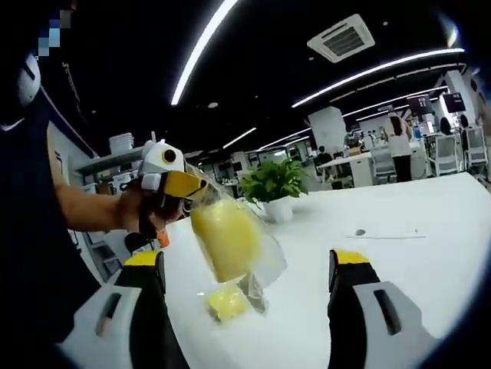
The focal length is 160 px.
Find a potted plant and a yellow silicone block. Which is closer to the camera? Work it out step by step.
Potted plant: at (273, 182), depth ≈ 75.4 cm
Yellow silicone block: at (227, 301), depth ≈ 28.4 cm
Depths: 28.4 < 75.4
Closer: yellow silicone block
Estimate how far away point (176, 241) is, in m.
0.941
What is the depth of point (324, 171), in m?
3.660
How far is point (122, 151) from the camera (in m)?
1.720
